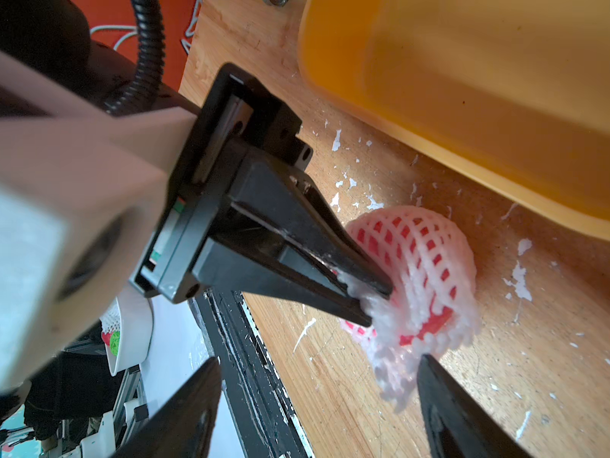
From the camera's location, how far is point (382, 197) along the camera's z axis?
0.687 feet

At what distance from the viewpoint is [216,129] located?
0.352 ft

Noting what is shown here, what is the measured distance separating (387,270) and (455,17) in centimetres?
17.3

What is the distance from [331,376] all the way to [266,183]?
0.204m

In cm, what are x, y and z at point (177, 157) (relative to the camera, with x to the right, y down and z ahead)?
(-5.2, -2.8, 10.8)

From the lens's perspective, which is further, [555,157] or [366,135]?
[366,135]

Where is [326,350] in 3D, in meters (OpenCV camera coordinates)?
(0.022, 0.108, 0.247)

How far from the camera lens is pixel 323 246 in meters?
0.110

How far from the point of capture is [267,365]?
0.318 metres

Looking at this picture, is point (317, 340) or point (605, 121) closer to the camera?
point (605, 121)

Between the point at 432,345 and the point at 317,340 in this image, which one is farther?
the point at 317,340

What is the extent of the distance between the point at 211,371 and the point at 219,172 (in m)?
0.068

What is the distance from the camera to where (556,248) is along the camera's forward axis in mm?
131

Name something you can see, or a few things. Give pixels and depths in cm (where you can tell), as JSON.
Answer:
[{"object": "mesh", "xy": [430, 254]}, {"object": "yellow tub", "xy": [517, 119], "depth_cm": 14.4}]

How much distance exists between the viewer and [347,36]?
0.212 metres

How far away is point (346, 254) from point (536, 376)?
0.131 metres

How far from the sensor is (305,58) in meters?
0.188

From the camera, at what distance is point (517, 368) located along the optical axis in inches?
5.60
